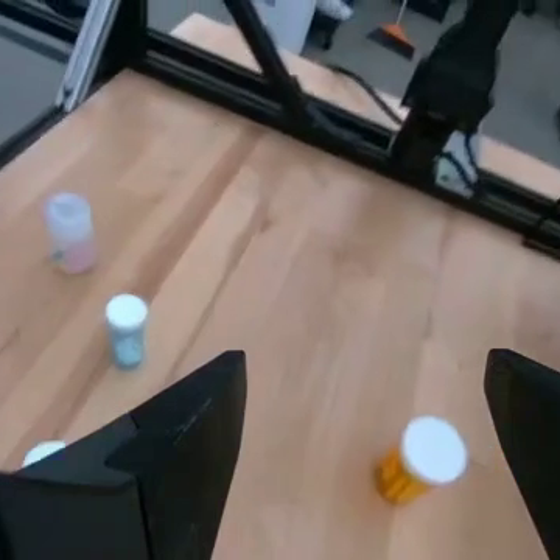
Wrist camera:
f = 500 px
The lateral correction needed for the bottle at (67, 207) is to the left.
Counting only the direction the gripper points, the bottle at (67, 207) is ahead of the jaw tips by 27.3 cm.
